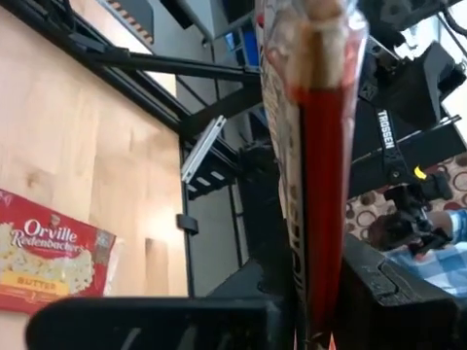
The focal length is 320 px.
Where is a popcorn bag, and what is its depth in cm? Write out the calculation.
Pixel: (41, 258)
Edges: (27, 312), (44, 207)
Apparent size = sqrt((44 - 27)^2 + (312 - 207)^2) = 106 px
Real size: about 10.3 cm
Distance from the camera = focal length * real size / apparent size = 320 * 10.3 / 106 = 31.1 cm
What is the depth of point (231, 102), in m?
0.62
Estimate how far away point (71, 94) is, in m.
0.43
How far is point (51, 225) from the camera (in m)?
0.33
